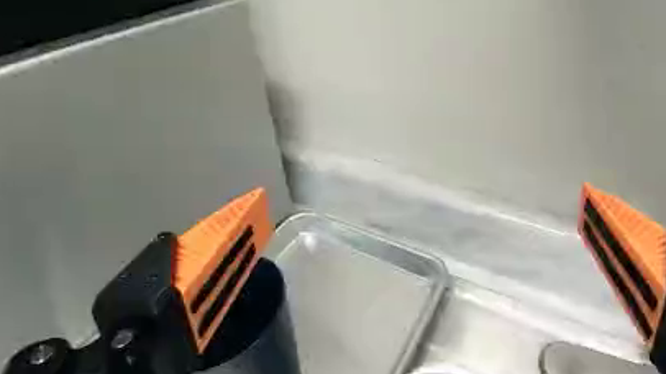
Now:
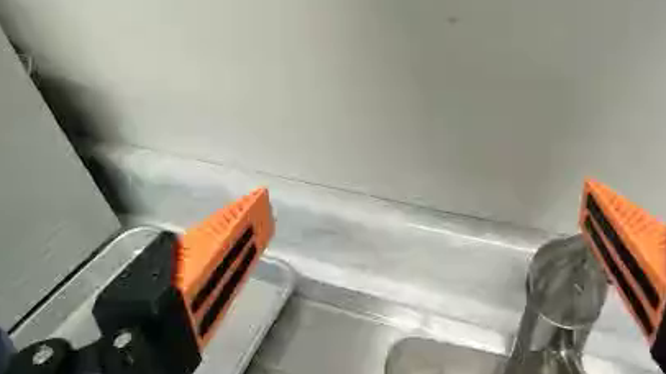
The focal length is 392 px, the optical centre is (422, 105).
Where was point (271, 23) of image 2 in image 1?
[468, 42]
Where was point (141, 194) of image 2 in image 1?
[307, 184]
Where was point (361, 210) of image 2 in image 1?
[515, 215]
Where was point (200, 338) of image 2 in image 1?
on the gripper
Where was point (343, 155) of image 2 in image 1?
[505, 162]
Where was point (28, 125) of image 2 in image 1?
[254, 113]
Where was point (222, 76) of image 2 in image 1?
[407, 85]
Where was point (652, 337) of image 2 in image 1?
on the gripper
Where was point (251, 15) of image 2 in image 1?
[451, 35]
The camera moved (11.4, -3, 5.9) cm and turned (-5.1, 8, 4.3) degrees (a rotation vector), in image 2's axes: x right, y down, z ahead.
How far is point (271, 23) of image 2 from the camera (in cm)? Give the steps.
In image 1: (468, 42)
Lens distortion: small
Without the rotation = (468, 42) rotated by (5.1, -8, -4.3) degrees = (407, 5)
Parallax in x = 407 − 271 = 136 px
Pixels from centre = 407 − 422 = -15 px
Depth = (focal length × move right − pixels from centre × move ahead) ÷ parallax = (392 × 11.4 − (-15) × 5.9) ÷ 136 = (4468.8 − (-88.5)) ÷ 136 = 4557.3 ÷ 136 = 33.5 cm
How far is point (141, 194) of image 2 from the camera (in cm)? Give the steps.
In image 1: (307, 184)
Lens distortion: small
Without the rotation = (307, 184) rotated by (5.1, -8, -4.3) degrees = (252, 162)
Parallax in x = 252 − 141 = 111 px
Pixels from centre = 252 − 422 = -170 px
Depth = (focal length × move right − pixels from centre × move ahead) ÷ parallax = (392 × 11.4 − (-170) × 5.9) ÷ 111 = (4468.8 − (-1003)) ÷ 111 = 5471.8 ÷ 111 = 49.3 cm
